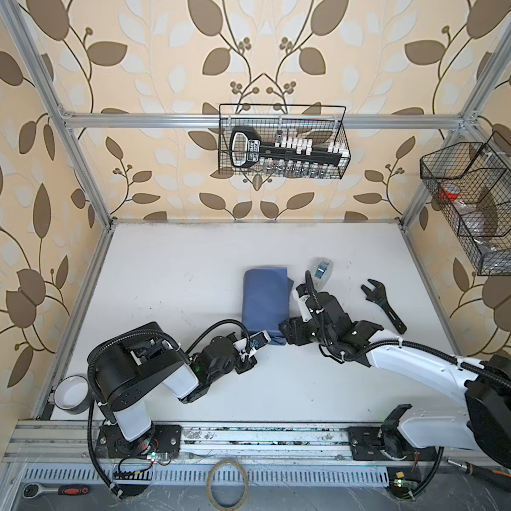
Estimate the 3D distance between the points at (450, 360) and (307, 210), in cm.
81.3
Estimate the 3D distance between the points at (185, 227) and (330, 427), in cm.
81.3
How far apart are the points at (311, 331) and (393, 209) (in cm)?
73.6
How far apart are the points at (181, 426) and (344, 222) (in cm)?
92.9
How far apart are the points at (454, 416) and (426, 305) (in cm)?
53.8
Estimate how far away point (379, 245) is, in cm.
114.4
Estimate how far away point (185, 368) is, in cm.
61.4
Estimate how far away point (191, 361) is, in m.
0.74
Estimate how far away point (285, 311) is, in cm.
90.5
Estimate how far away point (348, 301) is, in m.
1.01
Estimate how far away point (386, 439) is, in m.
0.66
